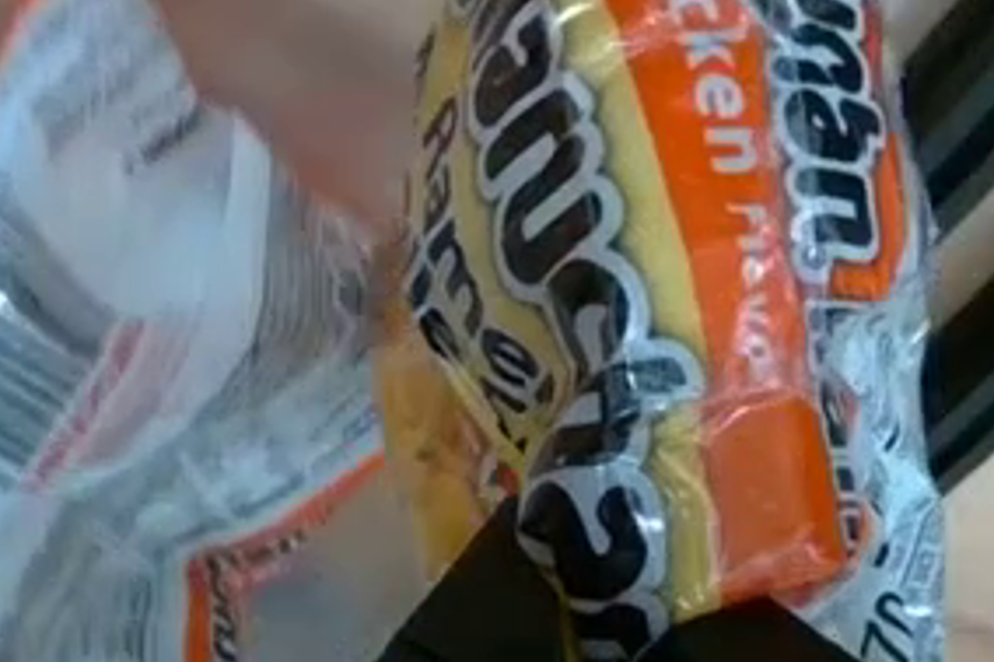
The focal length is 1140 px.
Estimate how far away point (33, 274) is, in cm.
14.0
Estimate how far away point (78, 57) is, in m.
0.149
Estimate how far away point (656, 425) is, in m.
0.082
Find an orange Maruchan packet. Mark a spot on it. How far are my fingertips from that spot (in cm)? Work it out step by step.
Where the fingertips would meet: at (601, 565), depth ≈ 10.9 cm
Orange Maruchan packet: at (649, 369), depth ≈ 8.3 cm
Ahead = object depth - fingertip depth = 8.3 - 10.9 = -2.6 cm
Right of the fingertips ≈ 0.1 cm
Down from the fingertips ≈ -1.9 cm
Total distance = sqrt(ahead^2 + right^2 + down^2) = sqrt((-2.6)^2 + 0.1^2 + (-1.9)^2) = 3.2 cm
